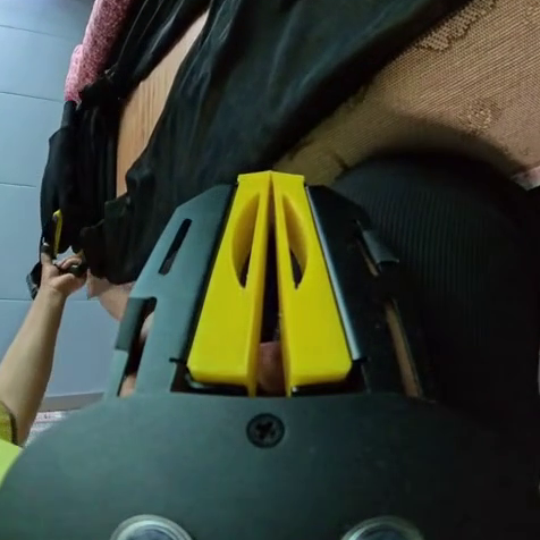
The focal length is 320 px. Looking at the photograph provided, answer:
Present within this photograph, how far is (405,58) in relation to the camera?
13.0cm

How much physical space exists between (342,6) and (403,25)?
0.049m

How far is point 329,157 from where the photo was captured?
197 millimetres

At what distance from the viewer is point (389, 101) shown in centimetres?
15.1

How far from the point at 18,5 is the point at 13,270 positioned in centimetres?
173.9

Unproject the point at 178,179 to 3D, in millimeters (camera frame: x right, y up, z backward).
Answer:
(-100, 94, -324)

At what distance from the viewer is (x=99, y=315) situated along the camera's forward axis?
4.525 feet

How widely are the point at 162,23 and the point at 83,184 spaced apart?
0.411m

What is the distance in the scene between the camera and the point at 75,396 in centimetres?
123.5

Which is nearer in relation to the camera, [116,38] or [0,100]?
[116,38]

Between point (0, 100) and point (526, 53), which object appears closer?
point (526, 53)

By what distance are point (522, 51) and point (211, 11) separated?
29.2cm

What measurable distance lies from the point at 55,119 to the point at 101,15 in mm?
1050

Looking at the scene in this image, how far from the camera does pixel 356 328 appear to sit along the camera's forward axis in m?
0.071

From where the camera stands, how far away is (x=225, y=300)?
77 millimetres

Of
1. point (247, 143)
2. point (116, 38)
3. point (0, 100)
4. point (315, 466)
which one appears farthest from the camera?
point (0, 100)

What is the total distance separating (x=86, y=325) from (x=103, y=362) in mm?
187

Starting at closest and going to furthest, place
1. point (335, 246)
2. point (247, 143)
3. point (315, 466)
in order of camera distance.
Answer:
point (315, 466) → point (335, 246) → point (247, 143)

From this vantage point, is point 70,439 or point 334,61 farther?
point 334,61

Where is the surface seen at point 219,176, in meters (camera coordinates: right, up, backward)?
(-0.042, 0.076, -0.251)

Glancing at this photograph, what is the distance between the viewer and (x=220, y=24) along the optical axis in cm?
23.5

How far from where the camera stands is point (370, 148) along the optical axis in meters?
0.179

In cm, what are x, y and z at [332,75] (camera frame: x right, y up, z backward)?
(3.4, 10.2, -14.5)
